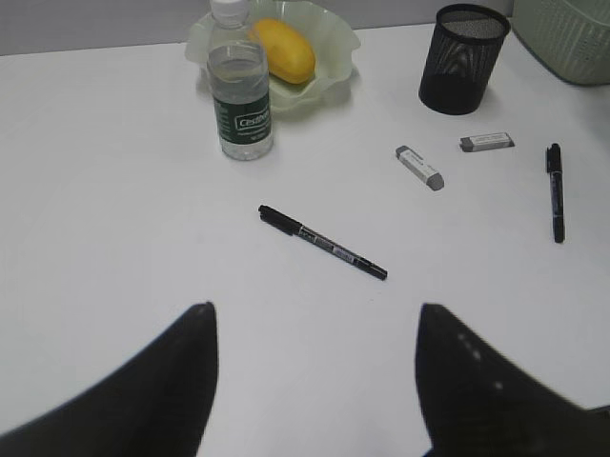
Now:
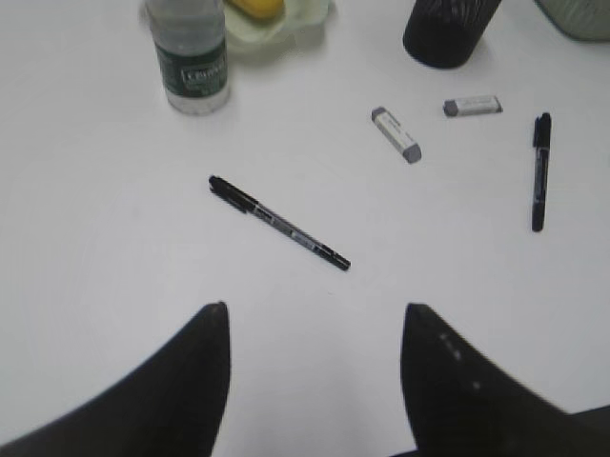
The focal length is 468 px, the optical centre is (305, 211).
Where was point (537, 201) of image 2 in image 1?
[555, 216]
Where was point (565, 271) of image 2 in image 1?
[591, 276]
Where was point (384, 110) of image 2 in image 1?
[407, 148]
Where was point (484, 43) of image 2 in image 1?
[491, 93]
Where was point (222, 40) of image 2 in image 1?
[267, 94]
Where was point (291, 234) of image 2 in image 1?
[332, 250]
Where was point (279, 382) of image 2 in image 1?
[330, 375]
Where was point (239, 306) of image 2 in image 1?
[290, 310]
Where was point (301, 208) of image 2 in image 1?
[340, 230]
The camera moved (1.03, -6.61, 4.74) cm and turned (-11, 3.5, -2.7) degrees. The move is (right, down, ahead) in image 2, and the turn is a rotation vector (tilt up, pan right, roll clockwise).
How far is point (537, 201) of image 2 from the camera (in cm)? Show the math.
In image 1: (555, 216)
Lens distortion: small
Corrected for the turn = (555, 216) rotated by (11, -3.5, 2.7) degrees = (524, 137)
Parallax in y = 137 - 201 = -64 px
Pixels from centre = 137 - 211 = -74 px
Depth = (focal length * move down - pixels from centre * move ahead) / parallax = (468 * (-6.61) - (-74) * 4.74) / (-64) = (-3093.48 - (-350.76)) / (-64) = -2742.72 / (-64) = 42.9 cm
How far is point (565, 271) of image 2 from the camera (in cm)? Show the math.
In image 1: (591, 276)
Lens distortion: small
Corrected for the turn = (591, 276) rotated by (11, -3.5, 2.7) degrees = (549, 197)
Parallax in y = 197 - 271 = -74 px
Pixels from centre = 197 - 211 = -14 px
Depth = (focal length * move down - pixels from centre * move ahead) / parallax = (468 * (-6.61) - (-14) * 4.74) / (-74) = (-3093.48 - (-66.36)) / (-74) = -3027.12 / (-74) = 40.9 cm
